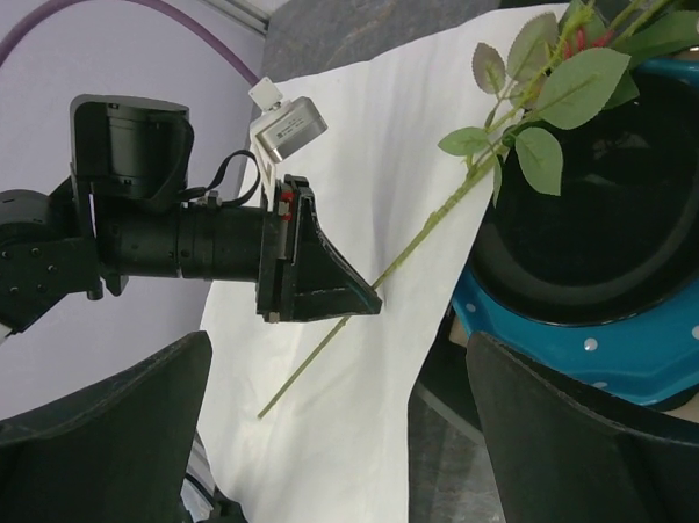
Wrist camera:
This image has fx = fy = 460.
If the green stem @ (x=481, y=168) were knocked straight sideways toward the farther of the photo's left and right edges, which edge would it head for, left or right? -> Left
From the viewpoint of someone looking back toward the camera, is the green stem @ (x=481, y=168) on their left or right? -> Left
